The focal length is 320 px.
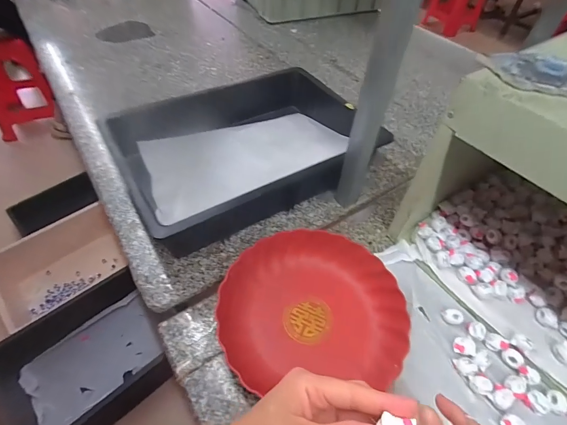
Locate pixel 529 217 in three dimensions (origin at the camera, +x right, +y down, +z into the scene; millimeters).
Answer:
(406, 9, 533)

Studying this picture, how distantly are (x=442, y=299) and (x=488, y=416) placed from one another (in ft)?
0.498

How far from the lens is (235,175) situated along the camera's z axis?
2.004 feet

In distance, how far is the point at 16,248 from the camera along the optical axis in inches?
49.92

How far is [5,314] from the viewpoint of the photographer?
122.5 centimetres

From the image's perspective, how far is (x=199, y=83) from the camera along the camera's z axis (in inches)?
33.31

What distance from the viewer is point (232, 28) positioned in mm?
1138

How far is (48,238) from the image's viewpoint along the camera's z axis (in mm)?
1346

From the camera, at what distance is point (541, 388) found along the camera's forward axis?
409 millimetres

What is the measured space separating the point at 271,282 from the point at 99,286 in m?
0.977

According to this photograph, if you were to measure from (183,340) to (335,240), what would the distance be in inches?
10.18

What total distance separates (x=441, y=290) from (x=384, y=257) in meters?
0.096

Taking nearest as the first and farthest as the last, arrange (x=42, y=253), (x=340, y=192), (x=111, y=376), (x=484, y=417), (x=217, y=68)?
(x=484, y=417), (x=340, y=192), (x=217, y=68), (x=111, y=376), (x=42, y=253)

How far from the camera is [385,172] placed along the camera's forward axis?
26.46 inches

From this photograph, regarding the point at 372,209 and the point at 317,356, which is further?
the point at 372,209

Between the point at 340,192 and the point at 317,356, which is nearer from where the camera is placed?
the point at 317,356

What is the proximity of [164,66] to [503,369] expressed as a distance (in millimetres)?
1007

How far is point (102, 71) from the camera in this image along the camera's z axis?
903 millimetres

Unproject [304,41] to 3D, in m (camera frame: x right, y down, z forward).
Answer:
(0.072, -0.581, 1.093)

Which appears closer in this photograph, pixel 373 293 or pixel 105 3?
pixel 373 293

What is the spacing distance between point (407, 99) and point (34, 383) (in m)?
1.420

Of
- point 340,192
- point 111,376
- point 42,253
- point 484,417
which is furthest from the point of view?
point 42,253

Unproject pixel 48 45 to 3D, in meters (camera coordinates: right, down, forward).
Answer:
(-0.709, -0.504, 0.974)
